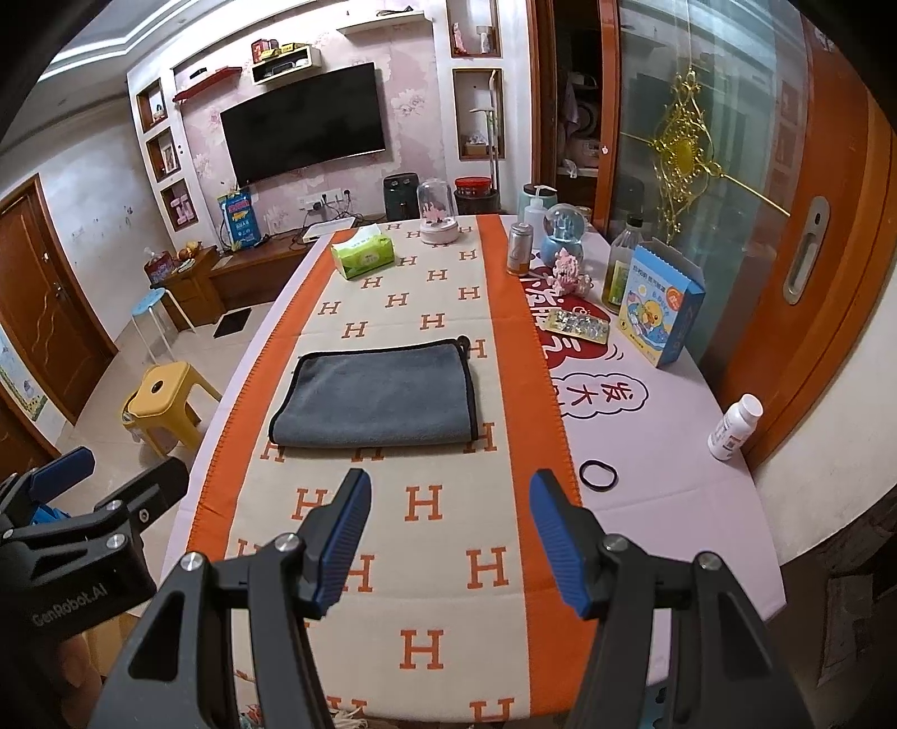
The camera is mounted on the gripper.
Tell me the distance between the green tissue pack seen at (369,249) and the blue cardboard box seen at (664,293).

Somewhere around 63.2 cm.

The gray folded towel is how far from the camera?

Close to 48.9 cm.

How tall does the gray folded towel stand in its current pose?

It's 2.8 cm tall.

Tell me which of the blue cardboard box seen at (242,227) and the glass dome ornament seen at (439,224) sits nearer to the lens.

The glass dome ornament, it seems.

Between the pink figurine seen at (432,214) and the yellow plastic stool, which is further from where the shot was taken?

That's the yellow plastic stool.

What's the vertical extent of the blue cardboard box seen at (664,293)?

It's 17.4 cm tall.

